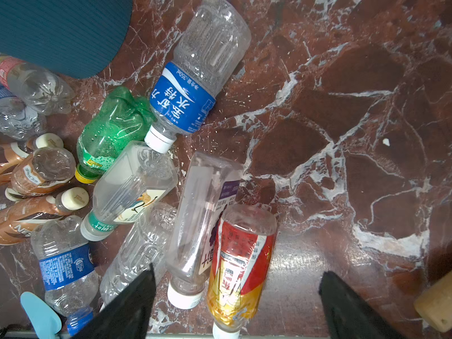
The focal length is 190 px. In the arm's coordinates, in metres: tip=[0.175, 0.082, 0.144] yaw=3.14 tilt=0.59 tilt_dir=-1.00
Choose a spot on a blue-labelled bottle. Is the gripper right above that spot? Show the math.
Blue-labelled bottle: at (211, 48)
Spot straight below the gripper: (264, 232)
Error right in the image ≈ -0.051 m
Error up in the image ≈ 0.167 m
Image right, in the arm's axes = (cos(yaw), sin(yaw)) = (cos(3.14), sin(3.14)) = (-1.000, 0.002)
Image up, in the arm's axes = (-sin(yaw), cos(yaw)) = (-0.002, -1.000)
Move = error right · image right + error up · image up = -0.051 · (-1.000, 0.002) + 0.167 · (-0.002, -1.000) = (0.051, -0.167) m
Goal = tip + move = (0.175, 0.082) + (0.051, -0.167) = (0.226, -0.085) m
Distance to move = √(0.051² + (-0.167)²) = 0.175 m
Lined up (within 0.02 m)? 0.175 ≥ 0.02, so no
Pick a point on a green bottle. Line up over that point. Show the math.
Green bottle: at (121, 124)
Spot straight below the gripper: (264, 232)
Error right in the image ≈ -0.170 m
Error up in the image ≈ 0.107 m
Image right, in the arm's axes = (cos(yaw), sin(yaw)) = (cos(3.14), sin(3.14)) = (-1.000, 0.002)
Image up, in the arm's axes = (-sin(yaw), cos(yaw)) = (-0.002, -1.000)
Move = error right · image right + error up · image up = -0.170 · (-1.000, 0.002) + 0.107 · (-0.002, -1.000) = (0.170, -0.107) m
Goal = tip + move = (0.175, 0.082) + (0.170, -0.107) = (0.345, -0.025) m
Distance to move = √(0.170² + (-0.107)²) = 0.201 m
Lined up to begin with (within 0.02 m)? 0.201 ≥ 0.02, so no
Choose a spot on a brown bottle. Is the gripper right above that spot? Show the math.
Brown bottle: at (9, 226)
Spot straight below the gripper: (264, 232)
Error right in the image ≈ -0.396 m
Error up in the image ≈ -0.025 m, ignoring height (the point only appears above the landing spot because of the viewpoint)
Image right, in the arm's axes = (cos(yaw), sin(yaw)) = (cos(3.14), sin(3.14)) = (-1.000, 0.002)
Image up, in the arm's axes = (-sin(yaw), cos(yaw)) = (-0.002, -1.000)
Move = error right · image right + error up · image up = -0.396 · (-1.000, 0.002) + (-0.025) · (-0.002, -1.000) = (0.396, 0.024) m
Goal = tip + move = (0.175, 0.082) + (0.396, 0.024) = (0.571, 0.106) m
Distance to move = √(0.396² + 0.024²) = 0.397 m
Lined up (within 0.02 m)? 0.397 ≥ 0.02, so no
